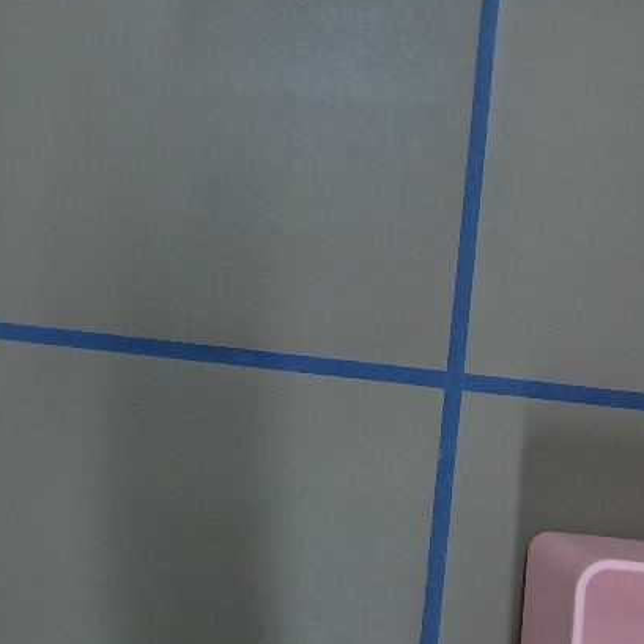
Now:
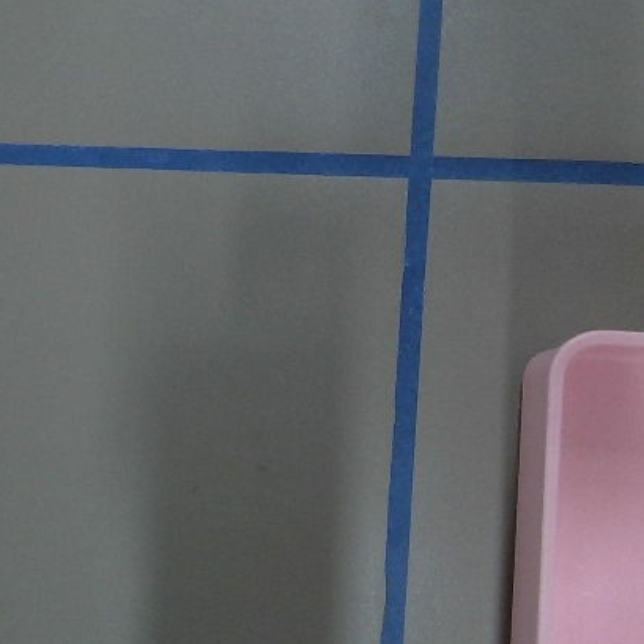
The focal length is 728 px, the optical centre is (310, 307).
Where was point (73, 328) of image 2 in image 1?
[166, 493]
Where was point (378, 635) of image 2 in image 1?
out of view
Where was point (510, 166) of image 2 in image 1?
[522, 386]
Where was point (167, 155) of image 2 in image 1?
[254, 356]
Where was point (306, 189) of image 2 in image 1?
[365, 392]
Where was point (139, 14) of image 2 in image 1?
[237, 242]
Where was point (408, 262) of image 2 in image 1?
[442, 455]
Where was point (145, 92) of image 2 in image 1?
[239, 304]
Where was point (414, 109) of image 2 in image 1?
[451, 336]
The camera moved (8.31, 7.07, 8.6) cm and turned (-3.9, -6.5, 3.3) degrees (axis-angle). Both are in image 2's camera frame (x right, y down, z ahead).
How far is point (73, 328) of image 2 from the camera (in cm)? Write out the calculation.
Same point in image 1: (166, 493)
Lens distortion: small
With the camera's turn undone = (166, 493) rotated by (3.9, 6.5, -3.3) degrees = (261, 444)
Disparity in x = 261 - 73 = 188 px
Pixels from centre = 261 - 310 = -49 px
Depth = (focal length * move right - pixels from centre * move ahead) / disparity = (728 * 8.31 - (-49) * 8.6) / 188 = (6049.68 - (-421.4)) / 188 = 6471.08 / 188 = 34.4 cm
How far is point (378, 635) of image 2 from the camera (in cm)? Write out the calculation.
Same point in image 1: out of view, so can't triangulate
Depth by eye: about 32.3 cm
